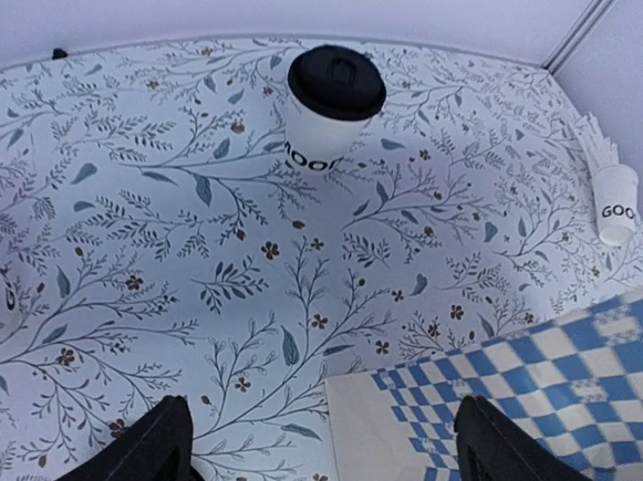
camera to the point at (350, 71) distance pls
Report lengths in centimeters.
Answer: 30.6 cm.
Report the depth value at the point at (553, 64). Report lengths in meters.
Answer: Approximately 0.714 m.
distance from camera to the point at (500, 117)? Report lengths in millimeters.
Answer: Its depth is about 542 mm.
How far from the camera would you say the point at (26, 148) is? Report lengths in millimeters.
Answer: Roughly 321 mm.
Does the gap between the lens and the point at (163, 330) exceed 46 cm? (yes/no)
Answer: No
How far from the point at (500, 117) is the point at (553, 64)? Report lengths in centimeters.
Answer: It's about 38.4 cm.
